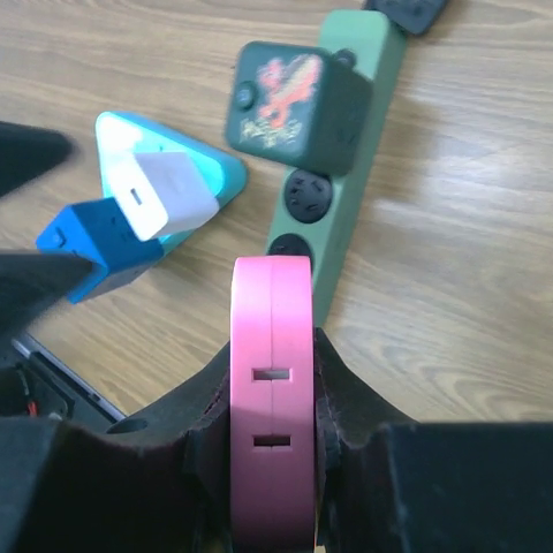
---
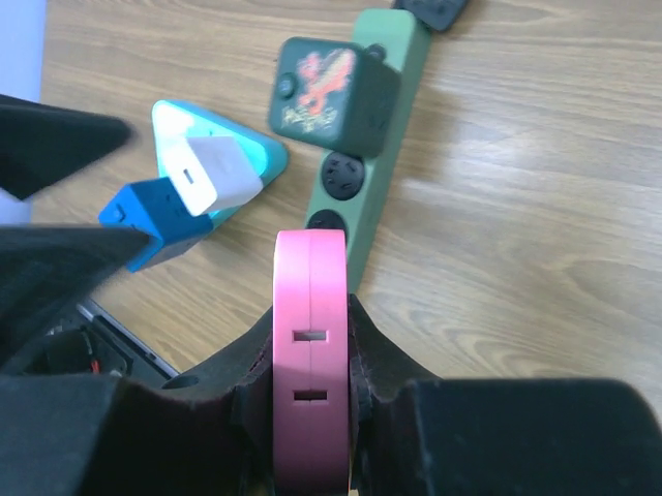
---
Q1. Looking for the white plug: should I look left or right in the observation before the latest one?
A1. Left

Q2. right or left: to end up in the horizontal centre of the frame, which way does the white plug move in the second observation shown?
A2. Right

